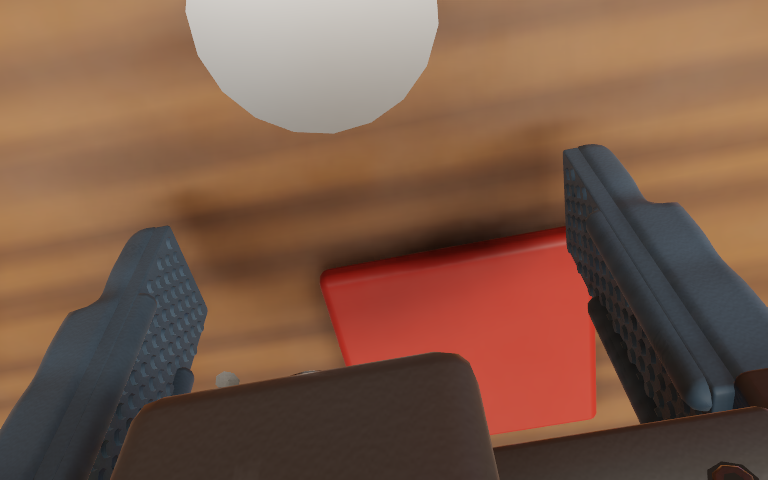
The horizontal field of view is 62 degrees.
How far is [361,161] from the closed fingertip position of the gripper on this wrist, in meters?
0.023

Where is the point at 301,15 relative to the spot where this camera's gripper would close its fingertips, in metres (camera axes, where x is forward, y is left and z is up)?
(-0.067, 0.009, 0.031)

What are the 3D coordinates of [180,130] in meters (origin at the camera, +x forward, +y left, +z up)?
(0.164, 0.052, 0.028)

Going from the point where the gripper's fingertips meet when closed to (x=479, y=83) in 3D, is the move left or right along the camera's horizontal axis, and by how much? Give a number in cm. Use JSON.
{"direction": "right", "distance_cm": 2.7}

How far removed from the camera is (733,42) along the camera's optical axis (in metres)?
0.156

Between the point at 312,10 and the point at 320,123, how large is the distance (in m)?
0.017

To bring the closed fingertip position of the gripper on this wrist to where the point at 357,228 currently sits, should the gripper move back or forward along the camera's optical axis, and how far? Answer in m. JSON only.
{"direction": "forward", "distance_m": 0.024}

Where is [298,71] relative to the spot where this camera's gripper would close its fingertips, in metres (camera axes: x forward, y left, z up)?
(-0.063, 0.010, 0.024)

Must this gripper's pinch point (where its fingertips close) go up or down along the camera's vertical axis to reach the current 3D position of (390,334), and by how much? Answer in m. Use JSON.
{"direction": "down", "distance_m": 0.030}

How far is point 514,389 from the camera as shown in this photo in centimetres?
21.0

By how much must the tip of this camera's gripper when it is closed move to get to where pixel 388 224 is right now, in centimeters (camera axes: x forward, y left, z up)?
(2.4, -0.4, 0.3)

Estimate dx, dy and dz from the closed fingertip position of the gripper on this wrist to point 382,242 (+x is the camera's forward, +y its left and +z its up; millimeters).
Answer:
(27, -2, -2)

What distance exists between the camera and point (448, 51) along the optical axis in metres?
0.155

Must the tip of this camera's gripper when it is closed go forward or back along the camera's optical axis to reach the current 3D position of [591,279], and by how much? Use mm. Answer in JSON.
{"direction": "back", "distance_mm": 19}

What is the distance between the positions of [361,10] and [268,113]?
0.021 m

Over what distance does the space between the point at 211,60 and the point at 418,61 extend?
3.1cm

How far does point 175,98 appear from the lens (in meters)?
0.159

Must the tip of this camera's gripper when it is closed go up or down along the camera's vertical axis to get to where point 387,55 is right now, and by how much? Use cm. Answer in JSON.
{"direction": "up", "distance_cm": 2.6}

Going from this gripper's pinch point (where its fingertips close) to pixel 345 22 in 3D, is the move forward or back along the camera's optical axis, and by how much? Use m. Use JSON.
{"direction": "back", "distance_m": 0.067}

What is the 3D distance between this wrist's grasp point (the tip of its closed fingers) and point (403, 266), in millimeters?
27
